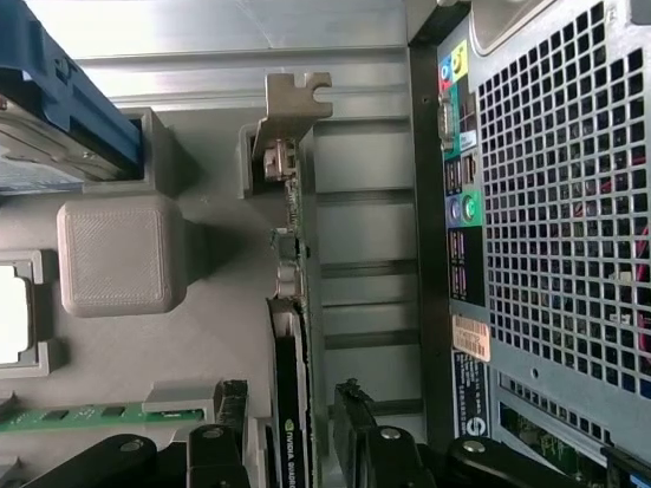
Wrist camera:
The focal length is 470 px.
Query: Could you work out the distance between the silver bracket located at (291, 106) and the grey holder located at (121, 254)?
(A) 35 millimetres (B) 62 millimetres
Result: B
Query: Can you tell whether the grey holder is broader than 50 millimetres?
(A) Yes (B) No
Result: B
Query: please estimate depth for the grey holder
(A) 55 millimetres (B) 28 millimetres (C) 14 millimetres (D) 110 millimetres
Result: D
